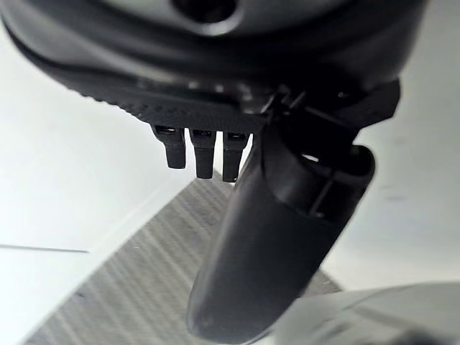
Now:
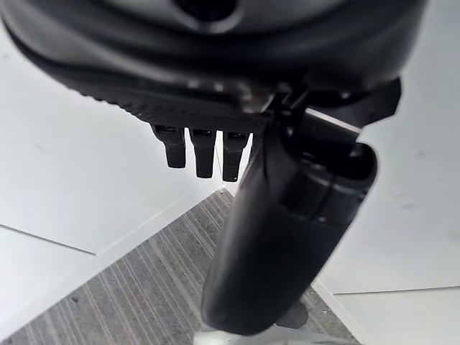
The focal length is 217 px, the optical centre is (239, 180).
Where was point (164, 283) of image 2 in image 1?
[164, 269]
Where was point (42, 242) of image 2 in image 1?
[30, 249]
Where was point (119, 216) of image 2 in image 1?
[105, 212]
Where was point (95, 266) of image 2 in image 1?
[91, 262]
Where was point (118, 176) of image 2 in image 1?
[91, 174]
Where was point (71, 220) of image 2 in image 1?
[54, 224]
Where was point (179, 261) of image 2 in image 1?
[175, 247]
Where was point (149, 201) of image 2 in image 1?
[134, 193]
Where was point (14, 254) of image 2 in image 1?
[5, 264]
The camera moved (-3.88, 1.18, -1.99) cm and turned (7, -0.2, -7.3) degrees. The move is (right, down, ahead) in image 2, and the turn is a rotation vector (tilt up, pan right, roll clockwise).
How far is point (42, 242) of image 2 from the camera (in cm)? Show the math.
In image 1: (30, 249)
Lens distortion: small
With the camera's turn undone = (30, 249) rotated by (-7, 0.2, 7.3) degrees = (14, 250)
Parallax in x = 14 - 42 = -28 px
Pixels from centre = 14 - 239 = -225 px
Depth = (focal length * move right - pixels from centre * move ahead) / parallax = (217 * (-3.88) - (-225) * (-1.99)) / (-28) = (-841.96 - 447.75) / (-28) = -1289.71 / (-28) = 46.1 cm
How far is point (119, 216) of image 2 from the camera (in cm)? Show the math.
In image 1: (105, 212)
Lens distortion: small
With the camera's turn undone = (105, 212) rotated by (-7, 0.2, 7.3) degrees = (99, 222)
Parallax in x = 99 - 119 = -20 px
Pixels from centre = 99 - 239 = -140 px
Depth = (focal length * move right - pixels from centre * move ahead) / parallax = (217 * (-3.88) - (-140) * (-1.99)) / (-20) = (-841.96 - 278.6) / (-20) = -1120.56 / (-20) = 56.0 cm
